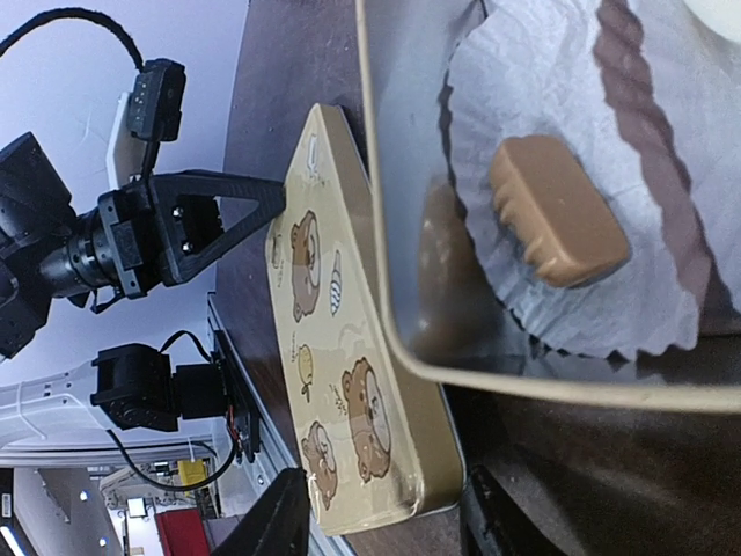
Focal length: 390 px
Input: Of two statements, 'the white paper cup is left of the centre' and 'the white paper cup is right of the centre', which is false, the first or the second?
Output: The first
Input: Rejecting the object shown lower in the frame, which of the white paper cup or the lid would be chosen?
Output: The white paper cup
Input: If this photo were printed and then turned round through a full circle, which side would the white paper cup be on, right or left?
Output: Right
Input: Dragging both straight at the camera, does the white paper cup reach it after the lid?
Output: No
